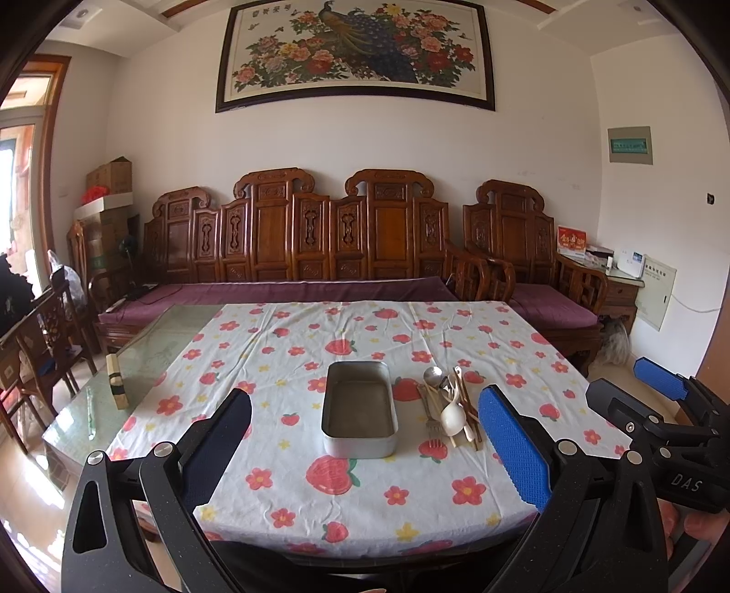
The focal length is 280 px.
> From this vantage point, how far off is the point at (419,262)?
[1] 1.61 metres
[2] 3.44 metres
[1] 1.61 metres
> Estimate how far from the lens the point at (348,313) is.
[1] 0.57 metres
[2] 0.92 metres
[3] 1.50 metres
[2] 0.92 metres
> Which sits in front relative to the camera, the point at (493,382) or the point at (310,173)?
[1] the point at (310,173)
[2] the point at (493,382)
[2] the point at (493,382)
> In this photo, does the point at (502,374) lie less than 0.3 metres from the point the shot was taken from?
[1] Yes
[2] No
[2] No
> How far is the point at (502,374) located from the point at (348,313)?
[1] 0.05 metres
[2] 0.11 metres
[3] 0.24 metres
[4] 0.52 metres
[4] 0.52 metres
